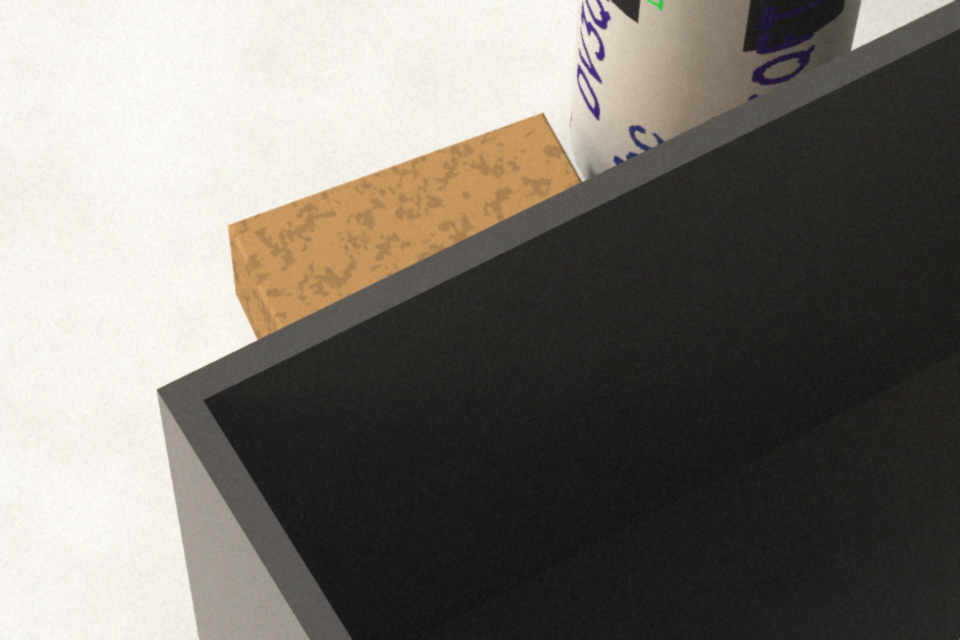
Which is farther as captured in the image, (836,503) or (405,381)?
(836,503)

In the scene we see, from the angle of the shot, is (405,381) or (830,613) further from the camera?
(830,613)

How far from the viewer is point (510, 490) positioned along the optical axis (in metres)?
0.48

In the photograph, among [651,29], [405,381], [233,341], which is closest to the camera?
[405,381]

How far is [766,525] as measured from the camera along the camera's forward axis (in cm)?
51.9

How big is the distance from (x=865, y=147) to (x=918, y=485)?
0.10 meters

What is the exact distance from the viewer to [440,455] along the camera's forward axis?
1.482 ft

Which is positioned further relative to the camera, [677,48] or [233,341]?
[233,341]

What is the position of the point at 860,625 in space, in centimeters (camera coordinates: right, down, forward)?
(7.0, 5.6, 50.8)

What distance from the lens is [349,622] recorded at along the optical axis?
1.587ft

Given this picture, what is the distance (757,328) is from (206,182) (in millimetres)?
135

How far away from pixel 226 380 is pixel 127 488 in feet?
0.43

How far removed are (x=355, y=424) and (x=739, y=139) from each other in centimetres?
7.3

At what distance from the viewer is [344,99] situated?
57.3 cm

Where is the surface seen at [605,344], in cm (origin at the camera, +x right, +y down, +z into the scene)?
(2.1, 0.4, 45.3)

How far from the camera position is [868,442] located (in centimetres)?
52.8

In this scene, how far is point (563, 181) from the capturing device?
1.742 feet

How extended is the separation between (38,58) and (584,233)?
196 mm

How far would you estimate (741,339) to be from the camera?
480mm

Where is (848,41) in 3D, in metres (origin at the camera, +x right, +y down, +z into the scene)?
(0.069, -0.052, 0.519)

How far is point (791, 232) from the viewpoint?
1.501 feet

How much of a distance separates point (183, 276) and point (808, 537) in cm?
13.4

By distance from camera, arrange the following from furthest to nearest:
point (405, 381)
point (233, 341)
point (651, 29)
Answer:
point (233, 341)
point (651, 29)
point (405, 381)
